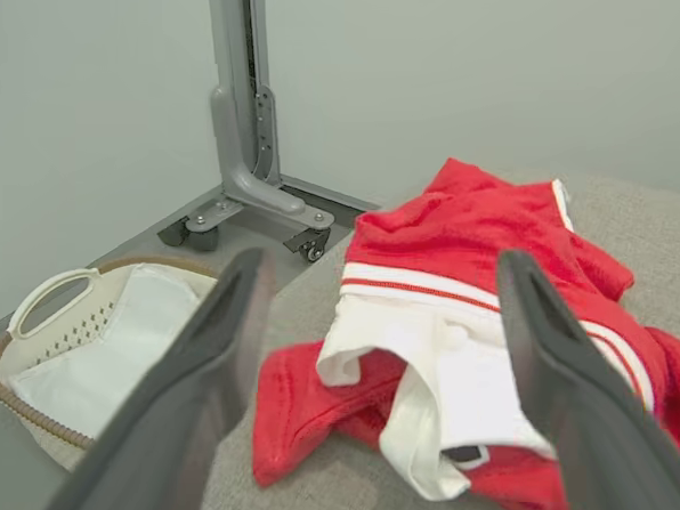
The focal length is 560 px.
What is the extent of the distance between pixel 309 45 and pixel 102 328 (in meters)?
0.505

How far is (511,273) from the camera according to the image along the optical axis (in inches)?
3.82

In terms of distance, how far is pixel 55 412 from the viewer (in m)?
0.576

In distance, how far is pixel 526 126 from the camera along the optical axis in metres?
0.722

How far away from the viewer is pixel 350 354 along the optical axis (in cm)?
20.3

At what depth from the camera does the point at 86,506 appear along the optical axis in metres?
0.060

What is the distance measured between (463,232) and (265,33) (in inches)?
29.29

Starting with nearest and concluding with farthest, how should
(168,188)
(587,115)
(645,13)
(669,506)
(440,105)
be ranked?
(669,506) < (645,13) < (587,115) < (440,105) < (168,188)

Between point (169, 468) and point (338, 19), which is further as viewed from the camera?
point (338, 19)

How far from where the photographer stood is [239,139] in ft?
2.985

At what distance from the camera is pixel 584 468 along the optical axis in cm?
6.9

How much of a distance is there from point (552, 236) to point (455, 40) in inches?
21.24

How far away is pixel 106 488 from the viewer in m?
0.062

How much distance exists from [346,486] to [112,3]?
2.189 ft

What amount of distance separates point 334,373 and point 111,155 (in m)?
0.640

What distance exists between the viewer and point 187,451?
71 millimetres

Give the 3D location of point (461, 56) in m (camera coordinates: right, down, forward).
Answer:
(0.164, -0.267, 0.725)

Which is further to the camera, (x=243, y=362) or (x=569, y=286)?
(x=569, y=286)

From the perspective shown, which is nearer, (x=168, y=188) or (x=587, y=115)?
(x=587, y=115)

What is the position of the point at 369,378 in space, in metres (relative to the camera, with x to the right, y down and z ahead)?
(0.013, 0.049, 0.225)

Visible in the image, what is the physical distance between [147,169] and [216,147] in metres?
0.139

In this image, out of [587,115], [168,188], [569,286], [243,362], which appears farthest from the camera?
[168,188]

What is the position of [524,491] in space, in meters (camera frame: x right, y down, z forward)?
(0.064, 0.082, 0.191)
